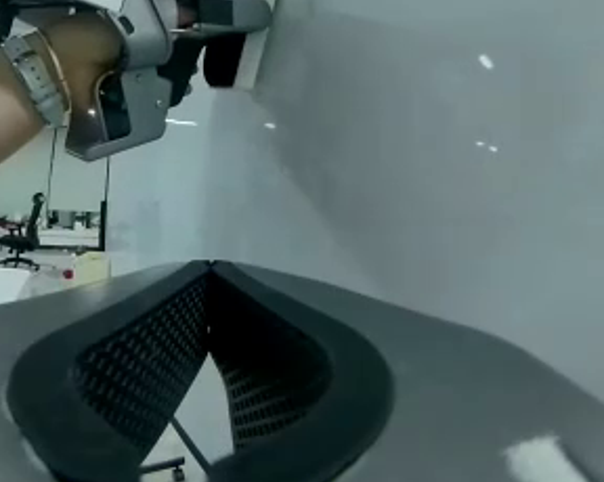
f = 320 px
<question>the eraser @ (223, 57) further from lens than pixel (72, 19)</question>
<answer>yep</answer>
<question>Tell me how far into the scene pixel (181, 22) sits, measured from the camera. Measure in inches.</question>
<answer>6.2 inches</answer>
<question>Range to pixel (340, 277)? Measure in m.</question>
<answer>0.196 metres</answer>
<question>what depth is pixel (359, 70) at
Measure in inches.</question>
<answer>6.5 inches</answer>
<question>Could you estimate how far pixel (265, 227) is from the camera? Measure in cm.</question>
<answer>24.7 centimetres</answer>
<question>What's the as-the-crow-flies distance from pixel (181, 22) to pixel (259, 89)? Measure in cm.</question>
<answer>9.0 centimetres</answer>
